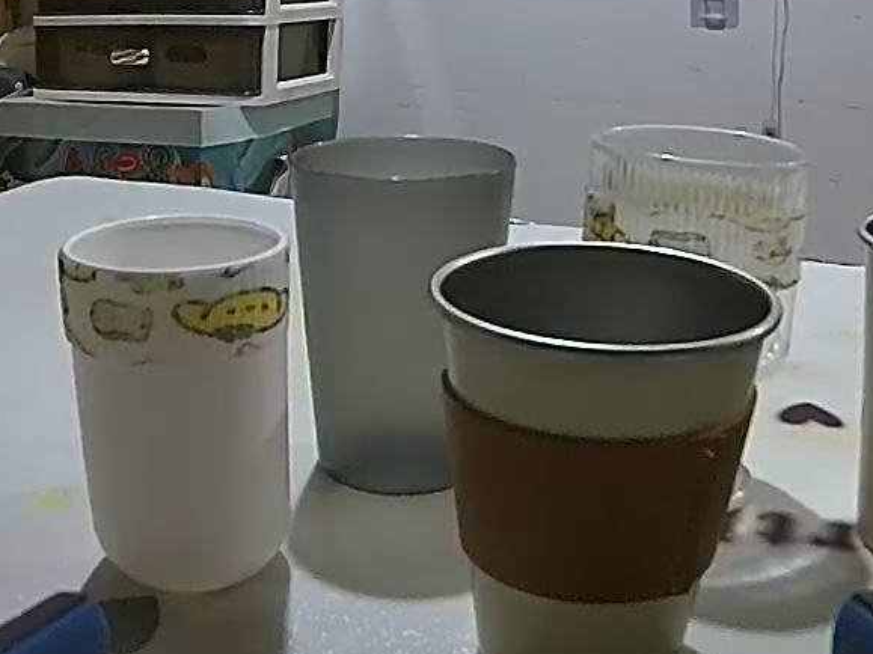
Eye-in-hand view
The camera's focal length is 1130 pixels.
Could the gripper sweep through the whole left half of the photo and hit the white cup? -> yes
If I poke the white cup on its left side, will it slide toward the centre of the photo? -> yes
